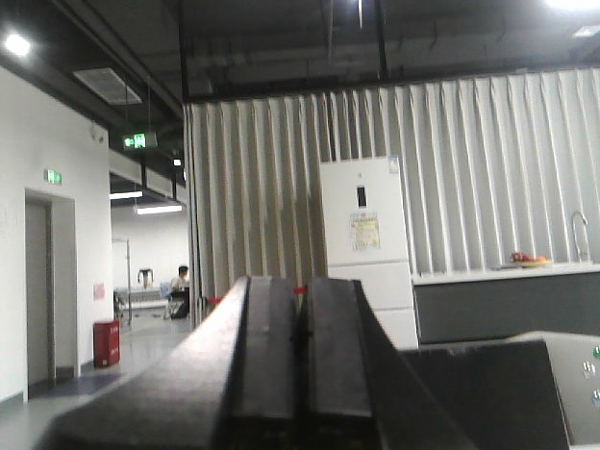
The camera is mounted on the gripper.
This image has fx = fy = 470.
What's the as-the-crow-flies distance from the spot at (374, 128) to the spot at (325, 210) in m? Estimated: 1.2 meters.
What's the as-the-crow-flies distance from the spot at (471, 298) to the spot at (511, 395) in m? Estimated: 2.8 meters.
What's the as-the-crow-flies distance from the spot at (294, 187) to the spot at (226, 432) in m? Estimated: 4.2 meters.
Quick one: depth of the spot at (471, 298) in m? 3.5 meters or so.
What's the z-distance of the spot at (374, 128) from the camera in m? Maybe 4.2 meters.
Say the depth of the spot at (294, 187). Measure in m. 4.2 meters or so.
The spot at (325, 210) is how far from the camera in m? 3.5 meters from the camera.
